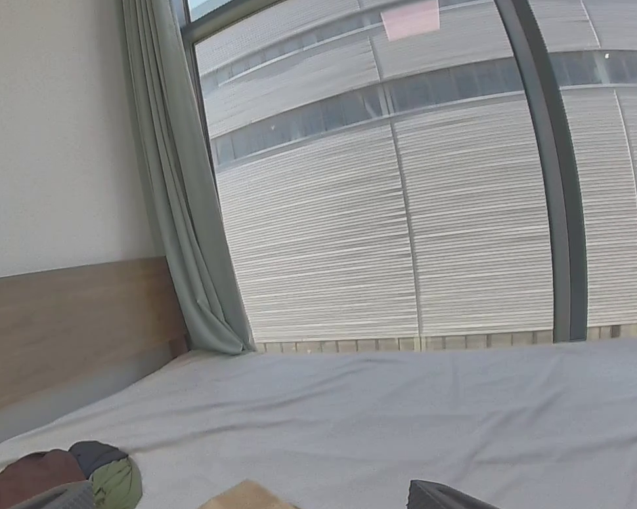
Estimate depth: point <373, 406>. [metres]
The camera is separated from point <373, 406> by 0.798m.
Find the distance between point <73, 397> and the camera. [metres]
Looking through the camera, point <73, 397> is about 0.904m away.
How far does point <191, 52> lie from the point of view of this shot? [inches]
From where the picture was taken, point <191, 52> is about 62.3in away.
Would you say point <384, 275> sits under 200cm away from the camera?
Yep.
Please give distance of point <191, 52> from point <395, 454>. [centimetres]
Between point <191, 52> and point <395, 454>, the distance is 191.1cm.
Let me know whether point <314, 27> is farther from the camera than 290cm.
Nope.
